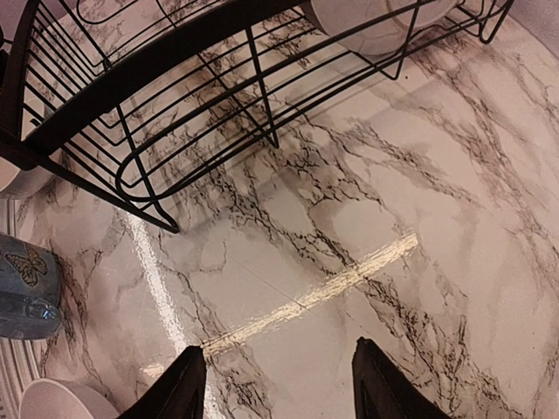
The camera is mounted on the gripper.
If the goal is to get the grey butterfly mug nearer the photo's vertical midline, should I tap its right or left side?
Answer:
left
When adding a border on one side to centre the grey butterfly mug, which side gets the border, right or left?
Answer:
left
